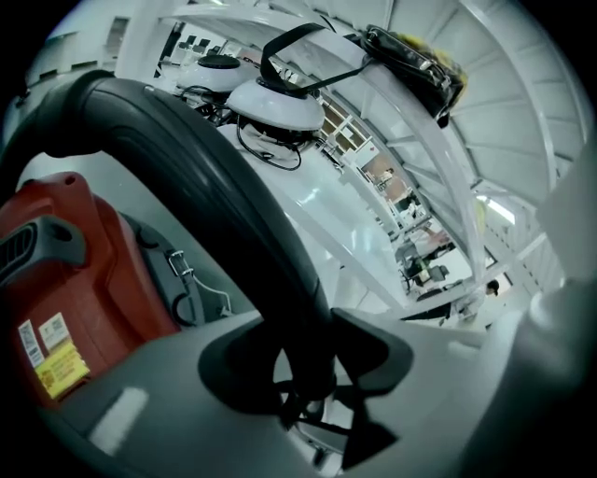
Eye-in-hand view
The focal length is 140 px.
In this image, the depth of the black curved handle tube at column 205, row 187 is roughly 1.7 in.
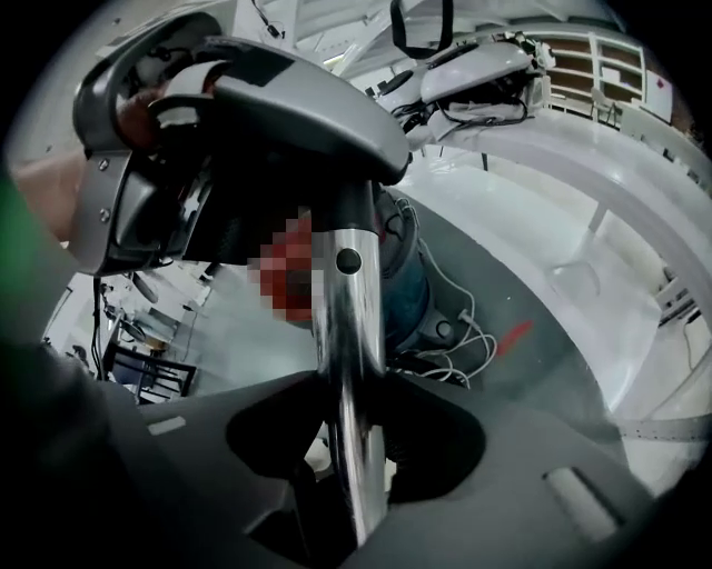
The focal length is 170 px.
In this image, the depth of point column 361, row 237 is roughly 3.1 in.
